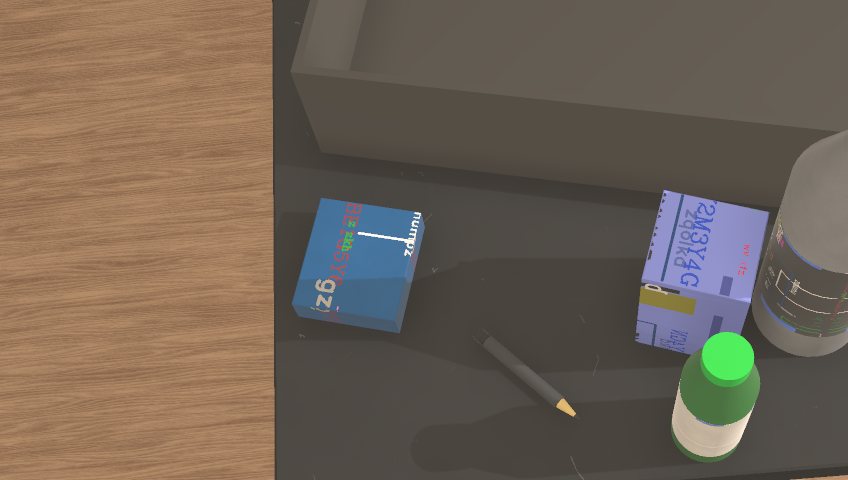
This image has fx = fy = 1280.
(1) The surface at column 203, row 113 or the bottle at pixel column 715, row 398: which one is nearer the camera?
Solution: bottle at pixel column 715, row 398
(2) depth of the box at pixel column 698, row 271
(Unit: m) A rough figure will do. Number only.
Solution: 0.8
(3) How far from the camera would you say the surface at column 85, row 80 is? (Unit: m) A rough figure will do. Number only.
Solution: 2.0
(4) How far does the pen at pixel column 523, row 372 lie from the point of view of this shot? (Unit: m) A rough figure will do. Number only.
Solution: 0.9
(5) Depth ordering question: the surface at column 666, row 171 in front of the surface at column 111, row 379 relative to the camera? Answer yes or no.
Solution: yes
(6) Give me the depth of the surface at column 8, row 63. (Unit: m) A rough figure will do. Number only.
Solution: 2.0
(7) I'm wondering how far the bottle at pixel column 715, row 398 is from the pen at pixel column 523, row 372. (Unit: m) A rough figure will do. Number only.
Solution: 0.2
